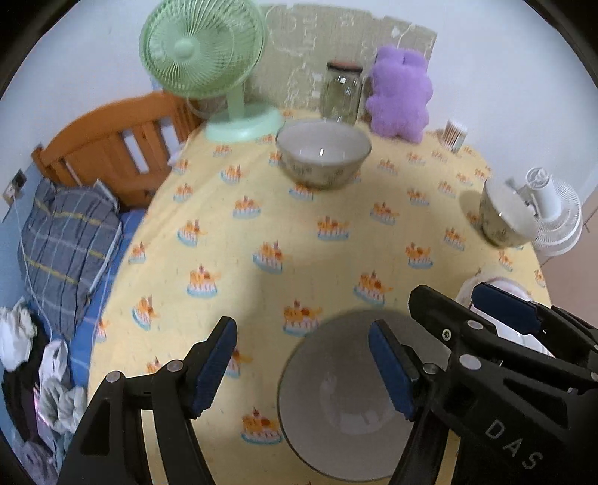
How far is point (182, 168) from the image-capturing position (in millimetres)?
339

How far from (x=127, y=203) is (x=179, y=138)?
45.8cm

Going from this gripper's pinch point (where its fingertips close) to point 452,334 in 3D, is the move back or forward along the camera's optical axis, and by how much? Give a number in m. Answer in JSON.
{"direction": "back", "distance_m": 0.059}

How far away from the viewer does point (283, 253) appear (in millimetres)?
259

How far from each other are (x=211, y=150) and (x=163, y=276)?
25.7 centimetres

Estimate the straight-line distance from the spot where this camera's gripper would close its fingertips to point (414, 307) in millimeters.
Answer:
64

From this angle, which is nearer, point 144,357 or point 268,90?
point 144,357

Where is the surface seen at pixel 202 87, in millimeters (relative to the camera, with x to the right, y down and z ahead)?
(-157, -273, 261)

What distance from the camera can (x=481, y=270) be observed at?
0.254 metres

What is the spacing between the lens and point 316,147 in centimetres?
31.5

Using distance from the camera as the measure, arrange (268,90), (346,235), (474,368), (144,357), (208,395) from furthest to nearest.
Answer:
1. (268,90)
2. (346,235)
3. (144,357)
4. (208,395)
5. (474,368)

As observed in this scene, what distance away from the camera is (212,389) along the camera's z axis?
0.241 feet

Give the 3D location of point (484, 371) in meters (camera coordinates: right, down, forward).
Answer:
(0.048, 0.029, 0.040)

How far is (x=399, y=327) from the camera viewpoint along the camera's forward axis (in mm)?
132

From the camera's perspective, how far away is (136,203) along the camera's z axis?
736mm

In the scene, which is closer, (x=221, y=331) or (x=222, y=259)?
(x=221, y=331)

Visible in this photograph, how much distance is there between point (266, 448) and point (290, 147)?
0.357m

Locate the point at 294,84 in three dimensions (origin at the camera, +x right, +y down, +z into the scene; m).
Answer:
(-0.017, -0.409, 0.417)

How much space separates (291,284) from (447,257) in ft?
0.685

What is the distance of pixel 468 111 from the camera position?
38.6 cm

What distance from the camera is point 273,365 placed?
0.197 meters

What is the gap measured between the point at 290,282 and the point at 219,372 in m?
0.161

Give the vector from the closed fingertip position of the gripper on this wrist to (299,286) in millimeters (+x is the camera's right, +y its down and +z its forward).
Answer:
(-1, -8, 109)

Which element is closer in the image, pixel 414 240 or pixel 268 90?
pixel 414 240

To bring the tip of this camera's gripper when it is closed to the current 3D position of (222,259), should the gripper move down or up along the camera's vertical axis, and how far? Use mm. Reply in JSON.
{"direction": "up", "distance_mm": 36}

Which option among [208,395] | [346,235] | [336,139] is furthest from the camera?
[336,139]

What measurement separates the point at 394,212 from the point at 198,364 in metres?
0.300
